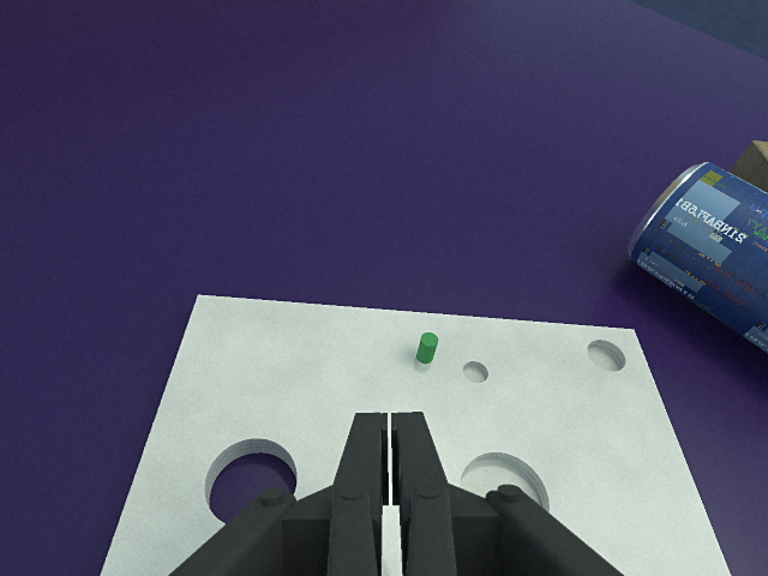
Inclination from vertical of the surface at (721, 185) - 79°
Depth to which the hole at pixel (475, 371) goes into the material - 0.5 cm
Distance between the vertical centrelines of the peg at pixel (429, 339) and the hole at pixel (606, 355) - 8.9 cm
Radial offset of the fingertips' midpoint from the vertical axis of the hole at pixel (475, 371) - 7.5 cm
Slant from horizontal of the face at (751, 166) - 90°
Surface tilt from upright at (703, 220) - 41°
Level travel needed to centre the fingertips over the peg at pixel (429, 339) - 7.0 cm
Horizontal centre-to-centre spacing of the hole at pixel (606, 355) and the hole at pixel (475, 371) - 6.7 cm
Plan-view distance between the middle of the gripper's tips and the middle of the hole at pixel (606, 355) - 13.3 cm
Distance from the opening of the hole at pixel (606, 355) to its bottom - 0.7 cm
